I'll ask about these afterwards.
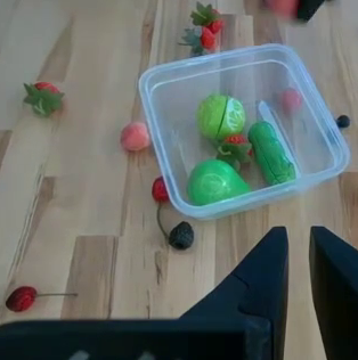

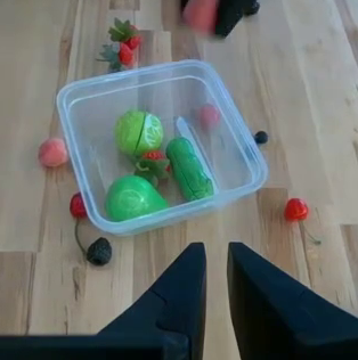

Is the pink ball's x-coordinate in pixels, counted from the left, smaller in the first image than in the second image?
No.
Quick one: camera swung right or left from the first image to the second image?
Right.
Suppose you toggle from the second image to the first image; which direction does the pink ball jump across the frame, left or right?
Right.
